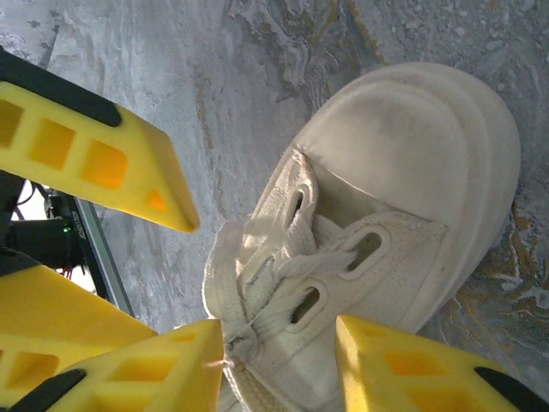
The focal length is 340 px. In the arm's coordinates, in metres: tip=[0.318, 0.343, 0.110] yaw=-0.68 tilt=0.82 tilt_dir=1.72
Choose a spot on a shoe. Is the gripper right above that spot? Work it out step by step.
Shoe: pixel (383, 205)
Going straight down, the gripper lands at: (341, 308)
Offset right in the picture ≈ 0.016 m
Offset up in the picture ≈ 0.036 m
Picture right, in the arm's axes = (cos(yaw), sin(yaw)) = (cos(-0.68), sin(-0.68)) = (0.778, -0.629)
Picture up, in the arm's axes = (-sin(yaw), cos(yaw)) = (0.629, 0.778)
Move = offset right · picture right + offset up · picture up = 0.016 · (0.778, -0.629) + 0.036 · (0.629, 0.778) = (0.035, 0.018) m
Goal = tip + move = (0.318, 0.343) + (0.035, 0.018) = (0.353, 0.361) m
Length of the move = √(0.035² + 0.018²) = 0.039 m
Lined up (within 0.02 m)? 0.039 ≥ 0.02, so no
